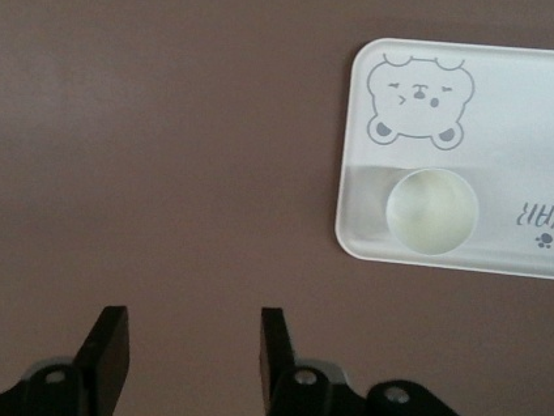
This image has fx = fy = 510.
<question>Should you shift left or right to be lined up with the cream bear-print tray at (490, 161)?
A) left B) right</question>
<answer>B)</answer>
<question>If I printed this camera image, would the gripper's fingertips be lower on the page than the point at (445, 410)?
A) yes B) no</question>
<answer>B)</answer>
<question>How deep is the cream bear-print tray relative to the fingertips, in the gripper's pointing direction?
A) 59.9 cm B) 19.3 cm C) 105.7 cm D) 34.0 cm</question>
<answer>D)</answer>
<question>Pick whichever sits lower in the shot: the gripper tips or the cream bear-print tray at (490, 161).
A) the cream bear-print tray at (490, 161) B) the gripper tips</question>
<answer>B)</answer>
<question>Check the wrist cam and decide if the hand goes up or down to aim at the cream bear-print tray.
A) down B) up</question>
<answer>B)</answer>
